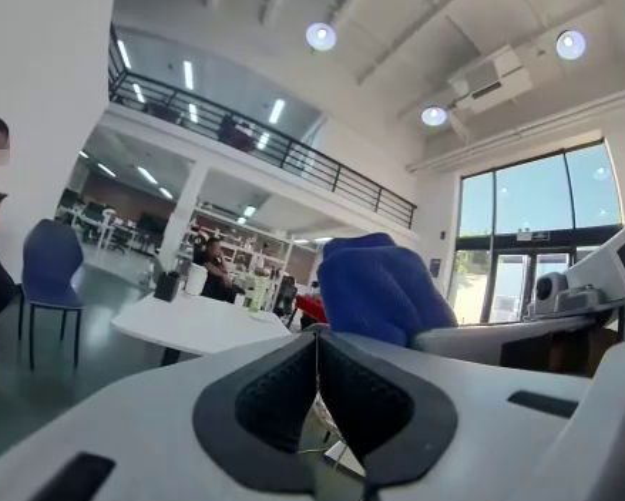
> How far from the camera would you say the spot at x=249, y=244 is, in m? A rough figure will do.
~3.8 metres
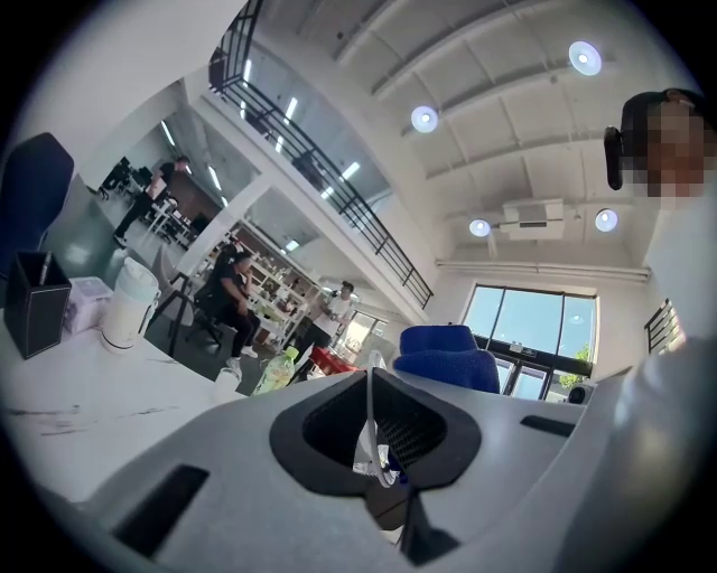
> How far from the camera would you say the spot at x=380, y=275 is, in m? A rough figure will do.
~3.9 metres
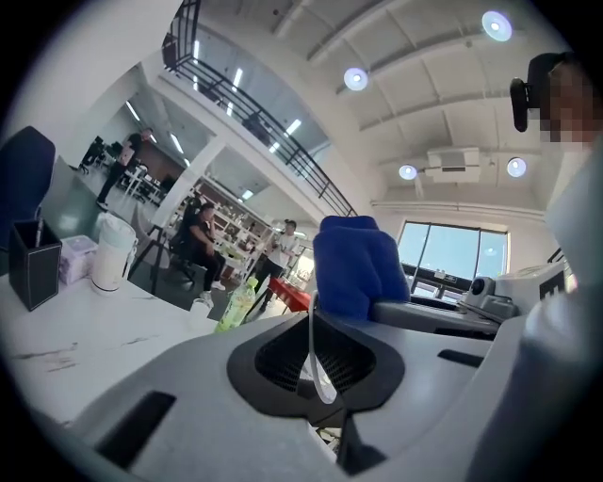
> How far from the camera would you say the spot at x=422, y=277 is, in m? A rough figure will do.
~3.5 metres
